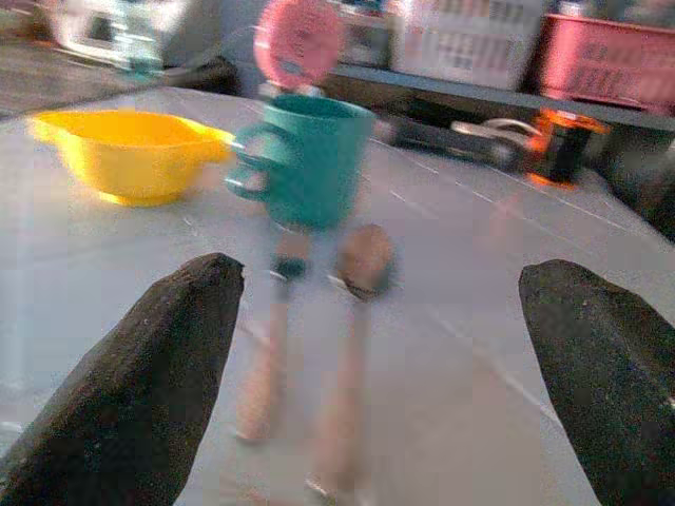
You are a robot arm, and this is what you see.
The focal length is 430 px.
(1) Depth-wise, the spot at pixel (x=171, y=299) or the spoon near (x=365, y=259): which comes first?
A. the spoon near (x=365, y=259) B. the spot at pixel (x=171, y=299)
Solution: B
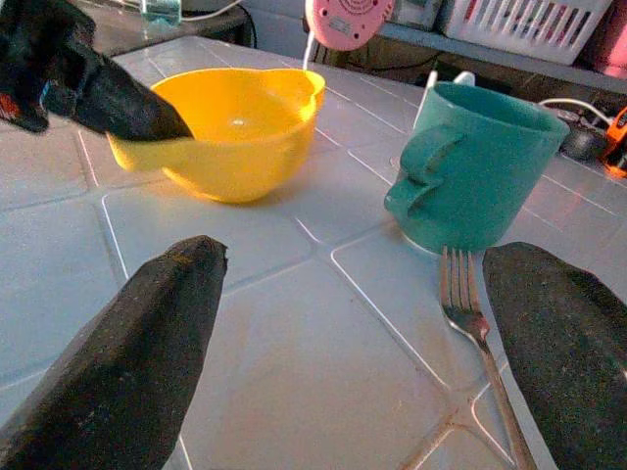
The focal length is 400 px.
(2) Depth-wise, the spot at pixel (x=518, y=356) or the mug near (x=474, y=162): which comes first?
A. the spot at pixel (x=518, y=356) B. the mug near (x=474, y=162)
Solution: A
